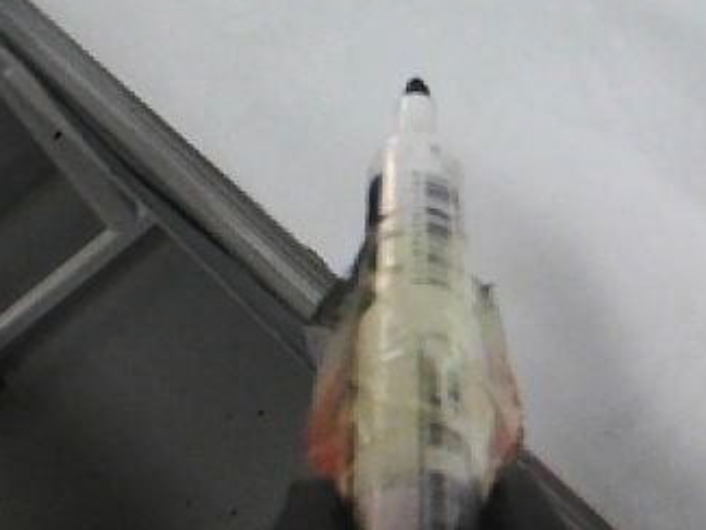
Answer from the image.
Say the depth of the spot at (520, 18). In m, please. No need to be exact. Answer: The camera is 0.25 metres from the spot at (520, 18).
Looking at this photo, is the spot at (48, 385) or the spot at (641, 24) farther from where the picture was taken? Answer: The spot at (48, 385) lies farther out.
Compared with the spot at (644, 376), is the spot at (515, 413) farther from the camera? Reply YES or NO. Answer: NO
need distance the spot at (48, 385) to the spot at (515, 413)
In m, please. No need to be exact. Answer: Just about 1.23 metres.
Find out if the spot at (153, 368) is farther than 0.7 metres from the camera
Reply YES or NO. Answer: YES
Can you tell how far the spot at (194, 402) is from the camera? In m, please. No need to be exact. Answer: The depth is 1.24 metres.
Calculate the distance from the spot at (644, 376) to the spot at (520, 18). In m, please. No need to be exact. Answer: They're about 0.09 metres apart.
